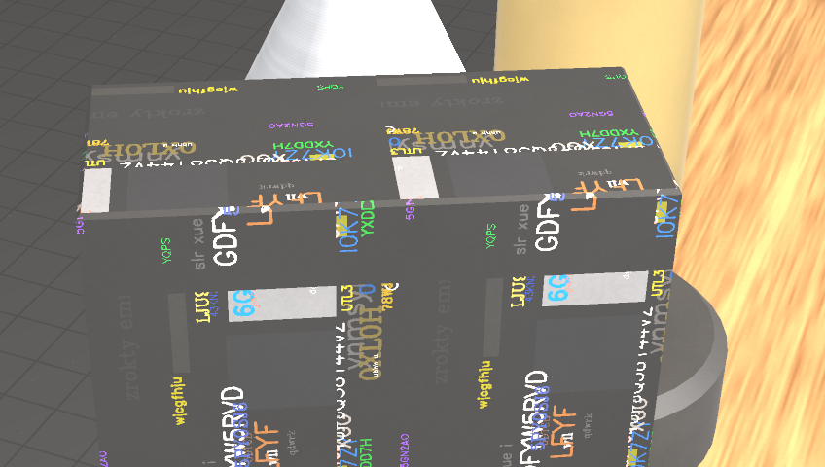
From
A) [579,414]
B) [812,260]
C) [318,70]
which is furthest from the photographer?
[812,260]

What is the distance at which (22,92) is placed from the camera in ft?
6.683

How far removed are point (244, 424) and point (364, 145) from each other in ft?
0.170

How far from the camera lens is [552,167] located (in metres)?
0.279

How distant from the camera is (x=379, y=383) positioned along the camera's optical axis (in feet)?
0.947

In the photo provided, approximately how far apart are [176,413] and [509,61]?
0.160 meters

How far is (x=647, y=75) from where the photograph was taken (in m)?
0.404

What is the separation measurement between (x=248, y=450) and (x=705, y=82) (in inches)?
16.09

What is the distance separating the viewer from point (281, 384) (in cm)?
28.6

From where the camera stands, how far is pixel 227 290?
27.5 centimetres

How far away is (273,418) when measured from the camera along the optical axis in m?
0.290

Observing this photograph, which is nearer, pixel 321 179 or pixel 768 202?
pixel 321 179

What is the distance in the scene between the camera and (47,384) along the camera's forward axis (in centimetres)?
157.2

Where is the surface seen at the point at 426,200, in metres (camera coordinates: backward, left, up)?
(-0.270, -0.002, 0.005)

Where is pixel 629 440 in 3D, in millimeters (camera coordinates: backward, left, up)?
(-302, -39, -37)

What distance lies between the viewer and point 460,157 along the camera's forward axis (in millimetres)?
281

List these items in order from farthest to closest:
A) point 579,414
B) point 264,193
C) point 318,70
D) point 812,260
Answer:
point 812,260 > point 318,70 > point 579,414 > point 264,193

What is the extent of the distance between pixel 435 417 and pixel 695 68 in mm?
161

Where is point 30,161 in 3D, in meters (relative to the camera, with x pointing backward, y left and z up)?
(-1.904, 0.426, 0.080)

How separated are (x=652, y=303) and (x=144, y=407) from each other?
87 mm

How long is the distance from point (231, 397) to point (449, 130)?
2.29 inches

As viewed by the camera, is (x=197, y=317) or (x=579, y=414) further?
(x=579, y=414)
